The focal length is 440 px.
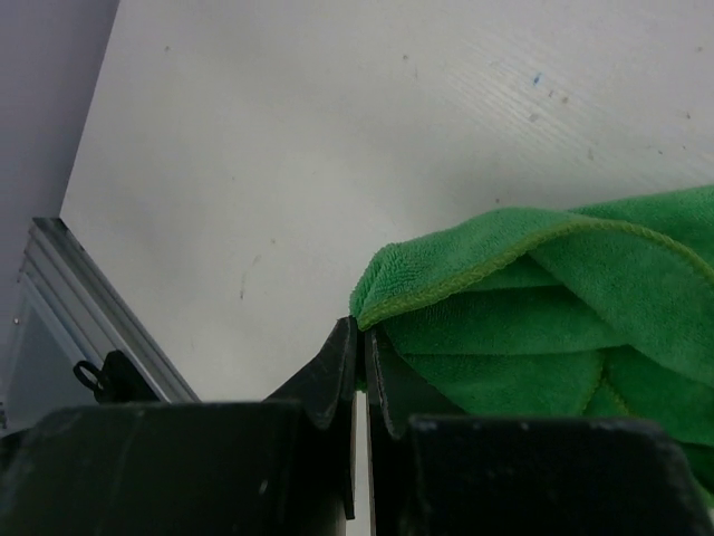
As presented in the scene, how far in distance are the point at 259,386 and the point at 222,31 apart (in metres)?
0.273

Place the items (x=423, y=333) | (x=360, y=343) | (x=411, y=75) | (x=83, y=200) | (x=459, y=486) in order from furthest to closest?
(x=83, y=200)
(x=411, y=75)
(x=423, y=333)
(x=360, y=343)
(x=459, y=486)

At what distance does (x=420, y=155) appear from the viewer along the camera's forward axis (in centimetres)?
25.8

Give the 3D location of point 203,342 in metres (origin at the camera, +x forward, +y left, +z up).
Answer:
(0.379, 0.140, -0.058)

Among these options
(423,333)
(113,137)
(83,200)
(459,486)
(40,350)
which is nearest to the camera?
(459,486)

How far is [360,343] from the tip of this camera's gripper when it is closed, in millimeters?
21

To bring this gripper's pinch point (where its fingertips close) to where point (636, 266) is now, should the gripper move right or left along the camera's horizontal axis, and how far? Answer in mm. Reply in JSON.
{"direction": "right", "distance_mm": 110}

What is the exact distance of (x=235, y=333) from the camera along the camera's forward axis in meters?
0.356

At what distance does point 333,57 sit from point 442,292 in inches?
8.25

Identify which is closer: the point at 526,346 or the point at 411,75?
the point at 526,346

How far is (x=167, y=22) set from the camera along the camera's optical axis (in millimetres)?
355

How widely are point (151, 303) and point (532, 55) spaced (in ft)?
1.215

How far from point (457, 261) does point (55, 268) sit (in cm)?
50.6

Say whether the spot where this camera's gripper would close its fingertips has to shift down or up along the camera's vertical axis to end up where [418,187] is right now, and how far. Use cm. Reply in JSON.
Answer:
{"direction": "up", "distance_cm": 7.0}

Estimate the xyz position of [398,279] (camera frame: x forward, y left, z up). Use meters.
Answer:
(0.138, -0.010, -0.001)

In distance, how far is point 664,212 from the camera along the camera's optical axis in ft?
0.581

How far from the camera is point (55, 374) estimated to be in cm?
50.9

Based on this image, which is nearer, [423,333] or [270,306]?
[423,333]

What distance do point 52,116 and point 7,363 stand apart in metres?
0.351

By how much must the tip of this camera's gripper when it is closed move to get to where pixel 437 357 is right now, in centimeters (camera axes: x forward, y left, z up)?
(2.6, -3.0, -1.5)

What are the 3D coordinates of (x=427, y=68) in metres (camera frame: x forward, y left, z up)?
(0.249, -0.035, 0.118)

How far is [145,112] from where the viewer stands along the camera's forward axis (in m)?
0.382

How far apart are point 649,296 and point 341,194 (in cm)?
18.3

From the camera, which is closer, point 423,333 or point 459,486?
point 459,486

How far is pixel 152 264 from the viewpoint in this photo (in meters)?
0.402

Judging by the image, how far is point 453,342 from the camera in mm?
174

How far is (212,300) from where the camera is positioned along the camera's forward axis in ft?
1.201
